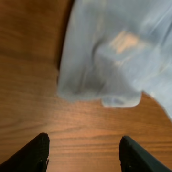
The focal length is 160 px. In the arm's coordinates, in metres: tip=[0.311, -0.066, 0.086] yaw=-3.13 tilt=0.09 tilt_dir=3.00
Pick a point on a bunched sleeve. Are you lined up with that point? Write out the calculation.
Bunched sleeve: at (99, 86)
Going straight down, the gripper lands at: (78, 80)
Offset right in the image ≈ 0.024 m
Offset up in the image ≈ -0.007 m
Image right, in the arm's axes = (cos(yaw), sin(yaw)) = (cos(-3.13), sin(-3.13)) = (-1.000, -0.012)
Image up, in the arm's axes = (-sin(yaw), cos(yaw)) = (0.012, -1.000)
Move = offset right * image right + offset up * image up = 0.024 * (-1.000, -0.012) + (-0.007) * (0.012, -1.000) = (-0.024, 0.007) m
Goal = tip + move = (0.311, -0.066) + (-0.024, 0.007) = (0.287, -0.059) m
Length of the move = sqrt((-0.024)^2 + 0.007^2) = 0.025 m
Lined up (within 0.02 m)? 0.025 >= 0.02, so no
